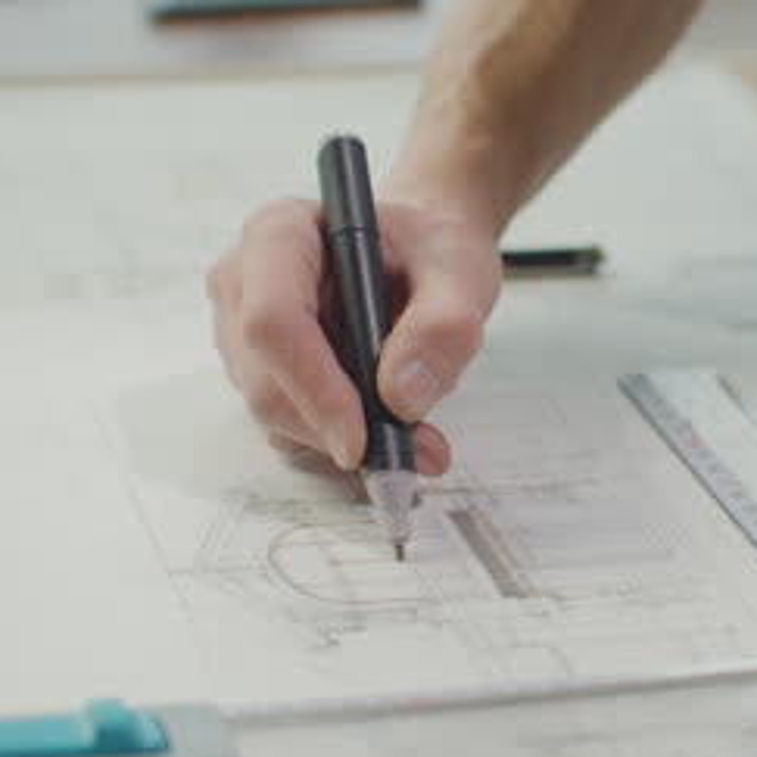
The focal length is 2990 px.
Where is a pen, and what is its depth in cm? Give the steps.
Pixel: (366, 328)
Opposite edges: (338, 135), (400, 559)
Size in the image = sqrt((400 - 338)^2 + (559 - 135)^2) = 429 px
Actual size ≈ 12.8 cm
Depth = focal length * actual size / size in the image = 2990 * 12.8 / 429 = 89.2 cm
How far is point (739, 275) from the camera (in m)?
1.077
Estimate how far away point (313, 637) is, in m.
0.807
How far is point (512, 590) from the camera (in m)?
0.840
